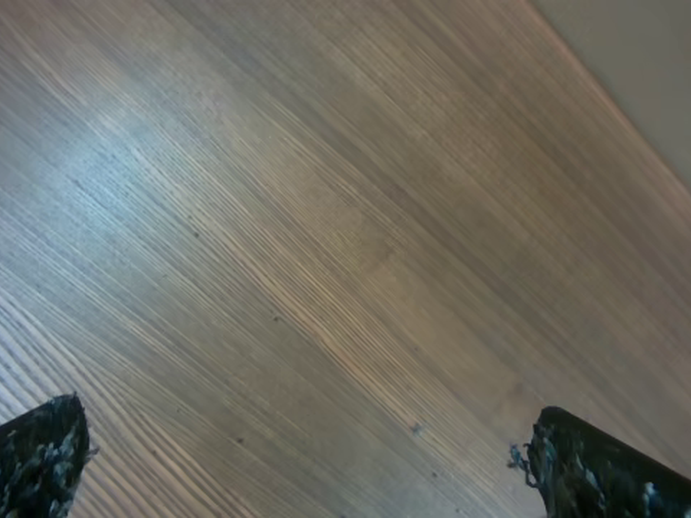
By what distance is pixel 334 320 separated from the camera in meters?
0.37

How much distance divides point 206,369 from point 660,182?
477mm

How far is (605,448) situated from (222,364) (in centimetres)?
29.8

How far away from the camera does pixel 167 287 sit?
332mm

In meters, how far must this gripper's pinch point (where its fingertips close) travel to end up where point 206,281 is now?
0.27

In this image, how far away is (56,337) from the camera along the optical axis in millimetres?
306

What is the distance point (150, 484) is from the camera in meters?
0.32

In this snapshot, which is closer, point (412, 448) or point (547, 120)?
point (412, 448)

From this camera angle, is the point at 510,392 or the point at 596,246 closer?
the point at 510,392

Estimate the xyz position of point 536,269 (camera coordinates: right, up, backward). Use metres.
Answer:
(0.173, -0.010, -0.435)

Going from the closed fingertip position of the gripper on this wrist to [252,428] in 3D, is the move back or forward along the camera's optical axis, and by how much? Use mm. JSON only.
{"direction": "forward", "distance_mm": 247}

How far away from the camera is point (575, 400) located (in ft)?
1.43

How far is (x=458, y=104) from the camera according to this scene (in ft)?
1.40

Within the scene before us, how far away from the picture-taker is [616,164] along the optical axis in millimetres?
477

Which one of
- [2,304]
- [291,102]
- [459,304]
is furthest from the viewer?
[459,304]

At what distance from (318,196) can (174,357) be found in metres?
0.17

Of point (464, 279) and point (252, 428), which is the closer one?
point (252, 428)

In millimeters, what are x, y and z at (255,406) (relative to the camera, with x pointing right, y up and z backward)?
(-67, -110, -345)

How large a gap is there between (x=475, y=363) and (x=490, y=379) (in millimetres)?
19

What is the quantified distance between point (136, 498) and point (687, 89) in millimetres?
566

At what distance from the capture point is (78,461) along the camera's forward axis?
3.52 inches

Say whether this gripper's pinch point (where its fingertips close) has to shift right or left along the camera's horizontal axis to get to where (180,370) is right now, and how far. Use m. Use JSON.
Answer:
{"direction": "left", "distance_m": 0.112}

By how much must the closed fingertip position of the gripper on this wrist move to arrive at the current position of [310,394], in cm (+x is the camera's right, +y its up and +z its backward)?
(-2.1, -7.1, -26.4)

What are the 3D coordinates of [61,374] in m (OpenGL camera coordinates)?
(-0.194, -0.079, -0.305)

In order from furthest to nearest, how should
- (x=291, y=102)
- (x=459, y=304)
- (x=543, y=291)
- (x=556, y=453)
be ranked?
(x=543, y=291)
(x=459, y=304)
(x=291, y=102)
(x=556, y=453)

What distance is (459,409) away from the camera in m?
0.40

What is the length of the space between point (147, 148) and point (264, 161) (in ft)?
0.28
